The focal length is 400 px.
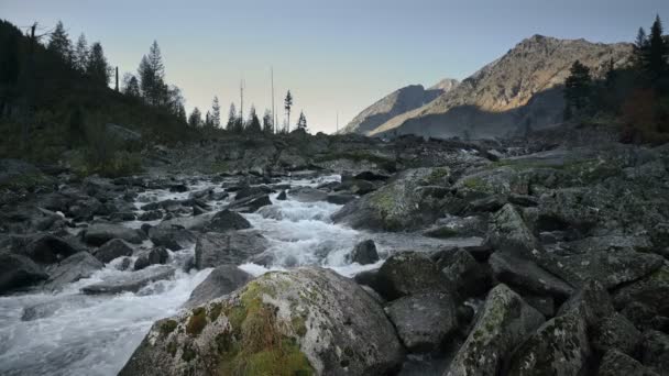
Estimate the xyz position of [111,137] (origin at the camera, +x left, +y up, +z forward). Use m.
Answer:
(19.19, 4.31, 34.72)

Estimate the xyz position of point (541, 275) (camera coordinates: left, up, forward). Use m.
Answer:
(-3.77, -1.59, 7.32)

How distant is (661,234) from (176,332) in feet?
32.7

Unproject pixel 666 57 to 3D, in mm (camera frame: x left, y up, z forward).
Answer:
(-54943, 21595, 66750)

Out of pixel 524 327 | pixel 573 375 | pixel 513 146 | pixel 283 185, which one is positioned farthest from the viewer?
pixel 513 146

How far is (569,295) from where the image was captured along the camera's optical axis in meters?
6.89

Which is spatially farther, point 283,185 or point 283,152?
point 283,152

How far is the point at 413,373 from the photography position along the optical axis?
5.71m

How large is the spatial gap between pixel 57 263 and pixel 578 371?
12.6 metres

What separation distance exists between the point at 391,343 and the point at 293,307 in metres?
1.60

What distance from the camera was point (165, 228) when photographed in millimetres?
14219

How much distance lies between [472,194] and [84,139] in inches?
1710

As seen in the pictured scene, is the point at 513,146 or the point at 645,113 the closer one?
the point at 645,113

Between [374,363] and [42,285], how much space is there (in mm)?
8820

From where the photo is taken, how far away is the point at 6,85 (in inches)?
2046

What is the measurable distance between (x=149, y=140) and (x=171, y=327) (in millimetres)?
54228

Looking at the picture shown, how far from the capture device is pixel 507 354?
5094mm

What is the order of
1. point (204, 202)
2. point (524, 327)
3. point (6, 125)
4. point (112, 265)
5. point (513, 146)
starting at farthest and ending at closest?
point (513, 146) > point (6, 125) > point (204, 202) > point (112, 265) > point (524, 327)

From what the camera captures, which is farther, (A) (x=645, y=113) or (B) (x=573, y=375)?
(A) (x=645, y=113)

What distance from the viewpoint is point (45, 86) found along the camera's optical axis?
198ft

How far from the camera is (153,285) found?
31.8ft

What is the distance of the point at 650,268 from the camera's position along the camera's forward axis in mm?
6973

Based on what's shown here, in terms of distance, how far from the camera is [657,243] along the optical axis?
8.86 metres
